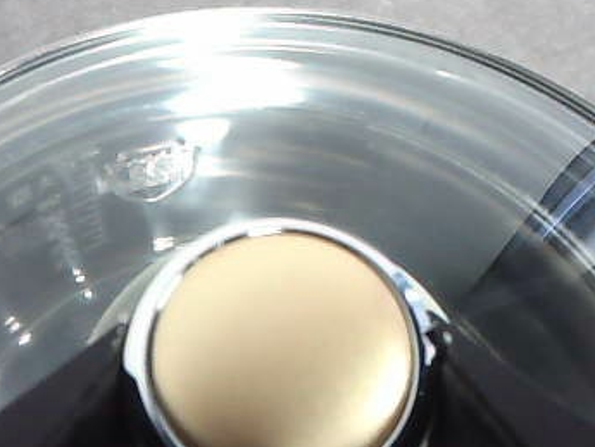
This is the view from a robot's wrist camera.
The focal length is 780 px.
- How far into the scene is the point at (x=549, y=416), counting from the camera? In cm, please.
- Around 9.6 centimetres
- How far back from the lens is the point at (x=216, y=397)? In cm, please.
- Around 10.8 centimetres
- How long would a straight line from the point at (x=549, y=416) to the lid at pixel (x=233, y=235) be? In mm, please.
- Around 50 millimetres
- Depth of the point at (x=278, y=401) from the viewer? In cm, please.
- Around 10.7 centimetres
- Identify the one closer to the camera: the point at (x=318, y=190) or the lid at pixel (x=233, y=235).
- The lid at pixel (x=233, y=235)
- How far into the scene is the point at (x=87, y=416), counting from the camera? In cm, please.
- Around 10.4 centimetres
